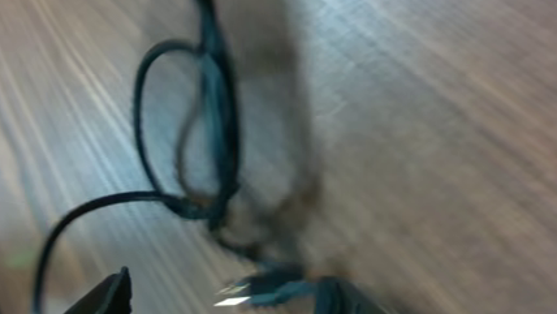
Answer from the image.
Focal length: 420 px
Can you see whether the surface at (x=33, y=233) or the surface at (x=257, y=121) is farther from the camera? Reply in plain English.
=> The farther one is the surface at (x=33, y=233).
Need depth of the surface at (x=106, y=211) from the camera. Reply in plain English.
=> It's roughly 27.5 cm from the lens.
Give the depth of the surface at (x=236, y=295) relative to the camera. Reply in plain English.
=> The depth is 22.9 cm.
